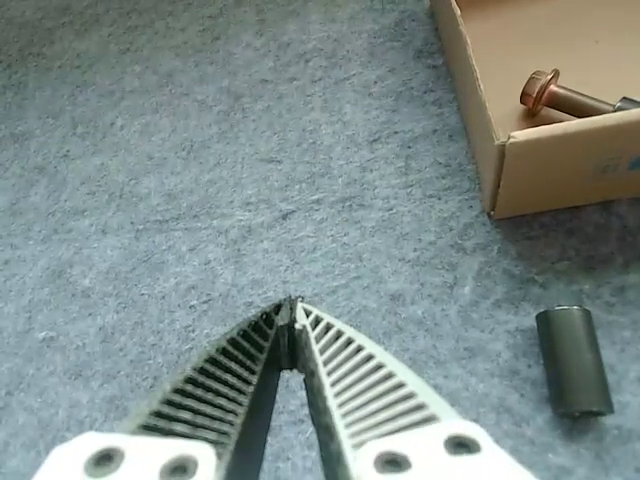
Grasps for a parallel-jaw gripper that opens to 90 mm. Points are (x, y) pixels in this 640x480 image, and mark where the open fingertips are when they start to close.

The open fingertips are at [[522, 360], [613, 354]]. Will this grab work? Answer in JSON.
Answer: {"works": true}

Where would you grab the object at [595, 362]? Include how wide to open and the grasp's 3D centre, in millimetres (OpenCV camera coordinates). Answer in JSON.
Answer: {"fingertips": [[509, 366], [629, 360]], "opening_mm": 38, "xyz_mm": [86, 43, 158]}

